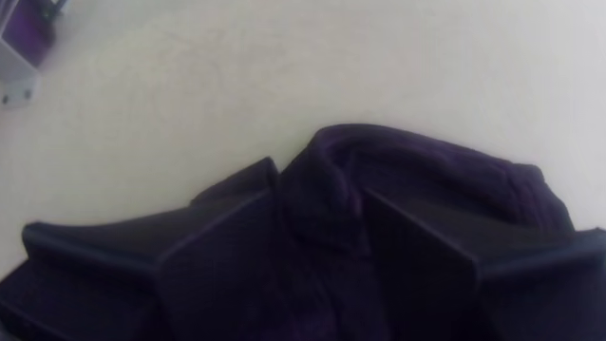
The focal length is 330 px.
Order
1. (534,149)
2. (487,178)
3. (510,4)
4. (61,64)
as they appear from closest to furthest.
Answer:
(487,178) → (534,149) → (510,4) → (61,64)

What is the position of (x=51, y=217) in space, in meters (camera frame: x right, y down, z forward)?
(-0.161, 0.038, 0.163)

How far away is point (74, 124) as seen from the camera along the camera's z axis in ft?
0.583

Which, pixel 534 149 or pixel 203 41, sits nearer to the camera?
pixel 534 149

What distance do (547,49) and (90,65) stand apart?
1.027ft

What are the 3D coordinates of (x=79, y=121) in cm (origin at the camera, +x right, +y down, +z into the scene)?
(-14.8, -2.5, 17.8)

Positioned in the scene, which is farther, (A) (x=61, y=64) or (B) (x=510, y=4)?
(A) (x=61, y=64)

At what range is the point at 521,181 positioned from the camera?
11.9 cm

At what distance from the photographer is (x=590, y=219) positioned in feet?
0.420

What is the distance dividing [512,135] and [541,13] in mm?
105

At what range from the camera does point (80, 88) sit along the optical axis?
18.5 cm

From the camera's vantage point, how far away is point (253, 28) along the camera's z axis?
0.179 m

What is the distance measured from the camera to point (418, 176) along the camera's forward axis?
130 millimetres

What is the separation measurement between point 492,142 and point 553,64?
0.257ft

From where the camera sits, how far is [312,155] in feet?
0.441

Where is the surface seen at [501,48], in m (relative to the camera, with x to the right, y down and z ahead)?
(0.119, -0.068, 0.159)

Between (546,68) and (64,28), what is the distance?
0.368 meters

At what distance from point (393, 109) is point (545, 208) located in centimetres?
9.0

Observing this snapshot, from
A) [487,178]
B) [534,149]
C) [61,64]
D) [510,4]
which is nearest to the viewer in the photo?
[487,178]

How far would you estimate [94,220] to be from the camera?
15.9 cm

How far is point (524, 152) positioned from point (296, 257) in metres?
0.126

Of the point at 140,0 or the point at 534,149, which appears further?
the point at 140,0

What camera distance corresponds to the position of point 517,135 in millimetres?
146
